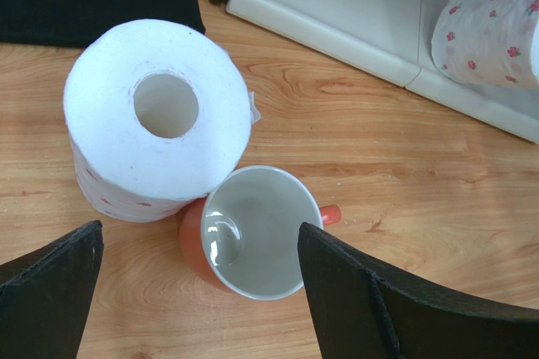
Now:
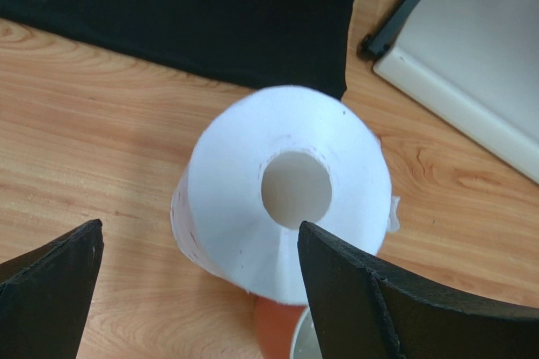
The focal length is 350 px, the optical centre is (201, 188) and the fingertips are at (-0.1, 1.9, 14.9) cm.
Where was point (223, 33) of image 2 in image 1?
[79, 2]
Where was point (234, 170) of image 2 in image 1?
[105, 100]
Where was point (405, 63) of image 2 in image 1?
out of view
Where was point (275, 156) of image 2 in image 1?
[140, 81]
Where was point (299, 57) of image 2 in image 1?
[156, 10]
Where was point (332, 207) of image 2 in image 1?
[201, 112]
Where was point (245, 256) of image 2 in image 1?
[137, 170]
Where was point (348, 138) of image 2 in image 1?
[199, 53]
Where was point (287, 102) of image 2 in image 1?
[138, 33]
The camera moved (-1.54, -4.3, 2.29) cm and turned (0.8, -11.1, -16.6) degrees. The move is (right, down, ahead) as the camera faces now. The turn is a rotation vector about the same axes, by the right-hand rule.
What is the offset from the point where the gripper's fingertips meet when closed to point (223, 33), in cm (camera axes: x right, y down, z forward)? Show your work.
Match in image 1: (79, 2)
Lens distortion: small
Without the rotation = (79, 2) rotated by (-0.8, 11.1, 16.6) degrees = (205, -2)
Parallax in y = -2 - 33 = -35 px
Pixels from centre = -2 - 188 = -190 px
Depth = (focal length * move down - pixels from centre * move ahead) / parallax = (350 * (-4.3) - (-190) * 2.29) / (-35) = (-1505 - (-435.1)) / (-35) = -1069.9 / (-35) = 30.6 cm
Right of the camera = (x - centre x) * depth / focal length = (223 - 201) * 30.6 / 350 = 1.9 cm
Down from the camera = (y - centre y) * depth / focal length = (33 - 188) * 30.6 / 350 = -13.6 cm
From the fingertips = (right, down, depth) - fingertips = (1.9, -13.6, 30.6) - (-0.1, 1.9, 14.9) = (2.0, -15.5, 15.7) cm
Between the fingers? no
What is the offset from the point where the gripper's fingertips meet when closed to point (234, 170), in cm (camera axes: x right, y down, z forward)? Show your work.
Match in image 1: (105, 100)
Lens distortion: small
Without the rotation = (105, 100) rotated by (-0.8, 11.1, 16.6) degrees = (202, 94)
Parallax in y = 94 - 170 = -76 px
Pixels from centre = 94 - 188 = -94 px
Depth = (focal length * move down - pixels from centre * move ahead) / parallax = (350 * (-4.3) - (-94) * 2.29) / (-76) = (-1505 - (-215.26)) / (-76) = -1289.74 / (-76) = 17.0 cm
Right of the camera = (x - centre x) * depth / focal length = (234 - 201) * 17.0 / 350 = 1.6 cm
Down from the camera = (y - centre y) * depth / focal length = (170 - 188) * 17.0 / 350 = -0.9 cm
From the fingertips = (right, down, depth) - fingertips = (1.6, -0.9, 17.0) - (-0.1, 1.9, 14.9) = (1.7, -2.8, 2.1) cm
Between the fingers? no
